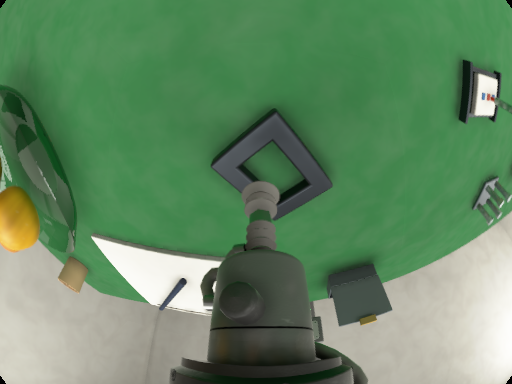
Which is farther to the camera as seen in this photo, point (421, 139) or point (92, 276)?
point (92, 276)

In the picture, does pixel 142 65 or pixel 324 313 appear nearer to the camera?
pixel 142 65

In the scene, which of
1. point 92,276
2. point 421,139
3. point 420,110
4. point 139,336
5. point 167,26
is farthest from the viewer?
point 139,336

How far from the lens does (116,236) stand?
28.0 centimetres

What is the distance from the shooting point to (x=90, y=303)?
161.8 centimetres

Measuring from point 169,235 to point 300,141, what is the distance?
0.231 meters

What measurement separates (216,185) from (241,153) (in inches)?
2.31

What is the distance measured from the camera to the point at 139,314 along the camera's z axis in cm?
244.0

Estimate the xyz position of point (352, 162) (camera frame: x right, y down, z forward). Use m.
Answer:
(0.104, -0.032, 0.185)

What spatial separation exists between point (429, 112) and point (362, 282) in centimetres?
30.8

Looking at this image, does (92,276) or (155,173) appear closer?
(155,173)

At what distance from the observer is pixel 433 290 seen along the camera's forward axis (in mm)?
1813

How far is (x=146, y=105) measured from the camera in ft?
0.481

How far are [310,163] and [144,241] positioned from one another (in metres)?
0.290

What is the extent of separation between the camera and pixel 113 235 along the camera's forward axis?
279mm

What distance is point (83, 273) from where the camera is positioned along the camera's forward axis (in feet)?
1.292

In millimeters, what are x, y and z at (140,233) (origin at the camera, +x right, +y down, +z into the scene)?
(-190, 68, 268)

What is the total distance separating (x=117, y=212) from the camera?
239mm

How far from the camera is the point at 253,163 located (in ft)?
0.618

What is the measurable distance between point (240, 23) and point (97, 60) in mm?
145

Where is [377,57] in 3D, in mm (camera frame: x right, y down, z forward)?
(108, -120, 114)

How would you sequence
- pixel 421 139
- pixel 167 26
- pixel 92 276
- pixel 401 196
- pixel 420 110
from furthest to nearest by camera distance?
pixel 92 276 > pixel 401 196 > pixel 421 139 > pixel 420 110 > pixel 167 26

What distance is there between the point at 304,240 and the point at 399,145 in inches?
7.23
